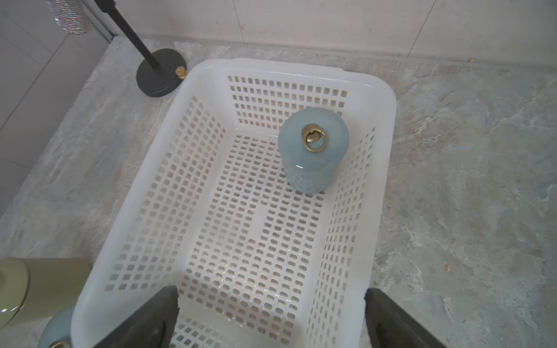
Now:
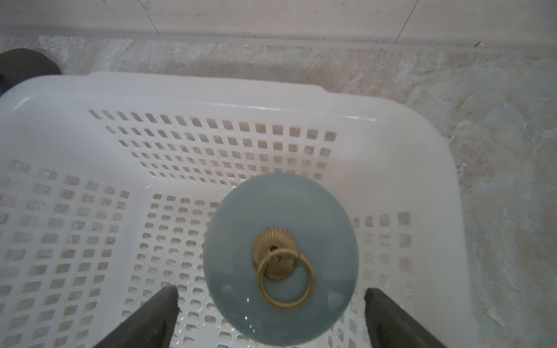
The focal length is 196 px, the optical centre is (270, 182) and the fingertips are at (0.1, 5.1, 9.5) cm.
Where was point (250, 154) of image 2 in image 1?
[301, 106]
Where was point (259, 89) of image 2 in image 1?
[312, 68]
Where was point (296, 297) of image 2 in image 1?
[319, 147]
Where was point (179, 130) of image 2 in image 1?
[268, 89]
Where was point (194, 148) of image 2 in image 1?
[272, 101]
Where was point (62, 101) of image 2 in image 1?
[220, 69]
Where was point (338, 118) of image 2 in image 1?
[347, 82]
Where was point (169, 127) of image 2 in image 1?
[263, 87]
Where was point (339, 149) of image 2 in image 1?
[348, 102]
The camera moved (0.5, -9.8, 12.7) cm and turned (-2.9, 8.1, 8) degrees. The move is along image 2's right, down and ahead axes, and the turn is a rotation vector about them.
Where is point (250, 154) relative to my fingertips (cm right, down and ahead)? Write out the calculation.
Match in image 1: (301, 106)
Lens distortion: small, but non-square pixels can throw off triangulation
Depth by eye ≈ 15.0 cm
Right of the camera = (x − centre x) × depth / focal length = (250 − 270) × 15.0 / 196 = -1.5 cm
Down from the camera = (y − centre y) × depth / focal length = (154 − 182) × 15.0 / 196 = -2.1 cm
Offset = (right, down, depth) − fingertips = (-1.5, -2.1, 15.0) − (0.1, 5.1, 9.5) = (-1.6, -7.2, 5.5) cm
Between the fingers? no
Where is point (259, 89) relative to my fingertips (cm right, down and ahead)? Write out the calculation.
Match in image 1: (312, 68)
Lens distortion: small, but non-square pixels can throw off triangulation
Depth by eye ≈ 10.8 cm
Right of the camera ≈ -0.6 cm
Down from the camera ≈ -4.8 cm
Offset = (right, down, depth) − fingertips = (-0.6, -4.8, 10.8) − (0.1, 5.1, 9.5) = (-0.7, -9.9, 1.3) cm
Between the fingers? no
